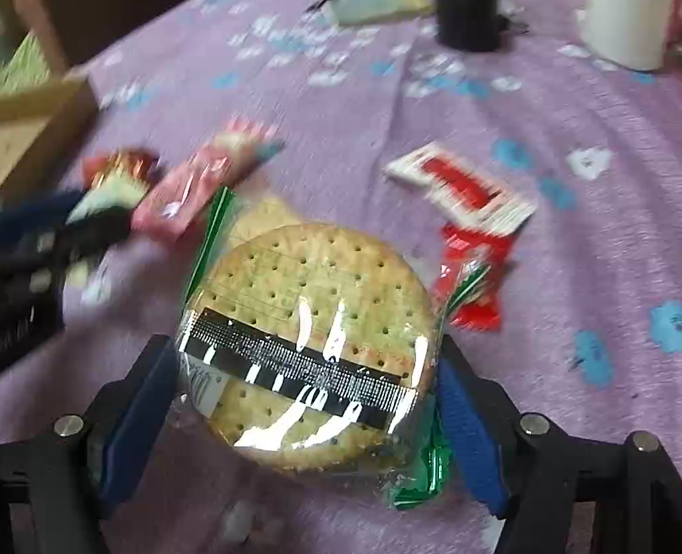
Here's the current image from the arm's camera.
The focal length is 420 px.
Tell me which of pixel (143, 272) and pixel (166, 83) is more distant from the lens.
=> pixel (166, 83)
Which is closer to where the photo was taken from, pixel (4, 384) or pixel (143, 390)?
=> pixel (143, 390)
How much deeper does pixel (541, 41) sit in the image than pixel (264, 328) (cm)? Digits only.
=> 17.5
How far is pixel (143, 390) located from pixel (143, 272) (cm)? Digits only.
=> 12.6
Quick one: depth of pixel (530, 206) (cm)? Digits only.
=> 18.6
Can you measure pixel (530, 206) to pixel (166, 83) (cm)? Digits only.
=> 31.4
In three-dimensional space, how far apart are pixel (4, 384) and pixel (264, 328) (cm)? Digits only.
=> 16.6
